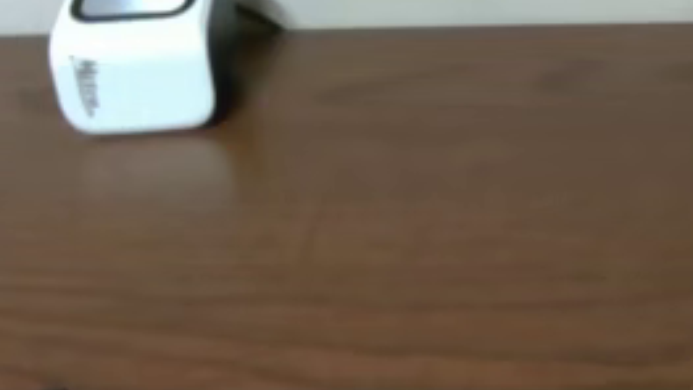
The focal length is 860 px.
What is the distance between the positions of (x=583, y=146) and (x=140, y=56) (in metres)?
0.249

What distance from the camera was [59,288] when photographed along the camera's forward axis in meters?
0.411

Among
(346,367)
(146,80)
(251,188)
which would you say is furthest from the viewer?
(146,80)

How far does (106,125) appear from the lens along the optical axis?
0.522 meters

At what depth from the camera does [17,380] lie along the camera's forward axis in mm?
364

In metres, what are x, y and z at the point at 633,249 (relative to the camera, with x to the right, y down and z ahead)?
(0.128, 0.025, 0.369)

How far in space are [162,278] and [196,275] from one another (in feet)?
0.050

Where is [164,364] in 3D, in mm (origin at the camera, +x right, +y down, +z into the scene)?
(-68, 66, 357)

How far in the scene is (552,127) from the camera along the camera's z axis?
0.470 meters

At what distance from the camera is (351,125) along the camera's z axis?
1.655 feet

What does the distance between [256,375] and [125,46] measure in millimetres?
233

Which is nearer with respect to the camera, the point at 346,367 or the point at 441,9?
the point at 346,367

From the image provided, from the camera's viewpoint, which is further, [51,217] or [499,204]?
[51,217]

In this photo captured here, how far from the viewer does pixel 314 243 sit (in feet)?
1.346

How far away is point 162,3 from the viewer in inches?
20.42

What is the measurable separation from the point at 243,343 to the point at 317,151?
15.1 cm

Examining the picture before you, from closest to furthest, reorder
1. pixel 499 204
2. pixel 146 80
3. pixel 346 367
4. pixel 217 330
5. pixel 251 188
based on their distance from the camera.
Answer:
1. pixel 346 367
2. pixel 217 330
3. pixel 499 204
4. pixel 251 188
5. pixel 146 80

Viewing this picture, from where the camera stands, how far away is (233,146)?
0.502 metres

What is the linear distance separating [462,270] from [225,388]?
110mm

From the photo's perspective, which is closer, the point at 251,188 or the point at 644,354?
the point at 644,354

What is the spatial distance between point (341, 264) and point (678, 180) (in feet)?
0.565

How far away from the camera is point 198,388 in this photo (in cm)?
34.2

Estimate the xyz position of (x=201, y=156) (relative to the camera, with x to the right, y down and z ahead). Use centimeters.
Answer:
(-7.6, -2.2, 49.4)
